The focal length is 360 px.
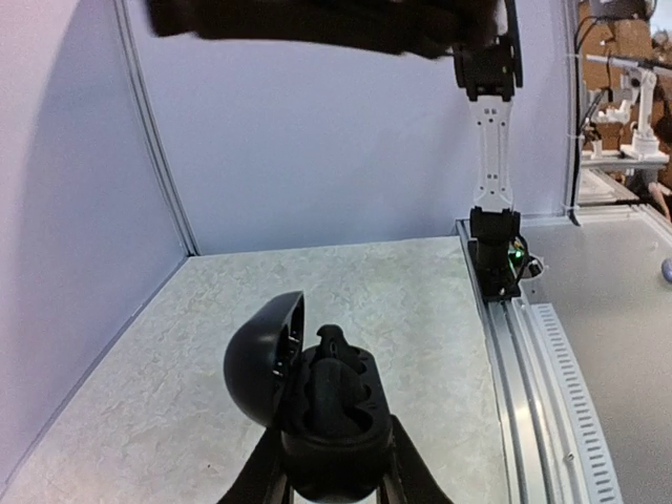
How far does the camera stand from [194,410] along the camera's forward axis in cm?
46.7

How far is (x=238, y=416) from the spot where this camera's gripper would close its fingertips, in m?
0.42

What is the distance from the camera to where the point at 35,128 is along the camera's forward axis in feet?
1.63

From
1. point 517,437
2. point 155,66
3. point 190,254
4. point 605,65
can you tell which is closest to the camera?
point 517,437

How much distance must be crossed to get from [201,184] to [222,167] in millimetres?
84

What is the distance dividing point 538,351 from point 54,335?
0.83m

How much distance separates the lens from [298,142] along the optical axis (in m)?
0.80

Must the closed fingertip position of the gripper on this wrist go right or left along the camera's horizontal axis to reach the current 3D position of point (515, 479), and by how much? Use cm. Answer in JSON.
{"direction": "right", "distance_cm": 19.5}

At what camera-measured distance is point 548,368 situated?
40.9cm

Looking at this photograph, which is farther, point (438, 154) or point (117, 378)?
point (438, 154)

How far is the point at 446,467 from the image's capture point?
0.33 metres

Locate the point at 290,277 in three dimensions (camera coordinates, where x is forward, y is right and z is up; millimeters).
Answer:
(749, -90, -65)

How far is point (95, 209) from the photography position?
0.66 m

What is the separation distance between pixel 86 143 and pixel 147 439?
2.009 feet

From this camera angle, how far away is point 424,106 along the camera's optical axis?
0.71 meters

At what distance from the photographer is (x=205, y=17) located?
0.177 feet

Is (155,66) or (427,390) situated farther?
(155,66)

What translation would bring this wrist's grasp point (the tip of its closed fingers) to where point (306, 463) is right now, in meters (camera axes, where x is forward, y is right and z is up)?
(-0.033, -0.005, 0.011)

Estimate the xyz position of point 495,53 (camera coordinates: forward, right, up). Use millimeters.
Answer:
(372, 203, 243)

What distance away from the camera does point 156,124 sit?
2.733ft

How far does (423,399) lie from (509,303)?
23.6 centimetres

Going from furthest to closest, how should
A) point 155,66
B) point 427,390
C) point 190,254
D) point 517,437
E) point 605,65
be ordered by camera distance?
point 190,254 → point 155,66 → point 605,65 → point 427,390 → point 517,437

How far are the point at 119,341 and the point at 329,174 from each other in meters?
0.60

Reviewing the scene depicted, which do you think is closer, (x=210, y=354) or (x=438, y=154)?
(x=210, y=354)

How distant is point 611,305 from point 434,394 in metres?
0.35

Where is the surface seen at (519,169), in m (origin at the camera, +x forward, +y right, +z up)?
(0.731, 0.426, 0.177)

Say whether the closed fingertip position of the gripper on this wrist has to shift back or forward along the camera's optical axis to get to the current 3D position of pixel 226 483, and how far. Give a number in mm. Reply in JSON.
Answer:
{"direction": "forward", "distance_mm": 262}
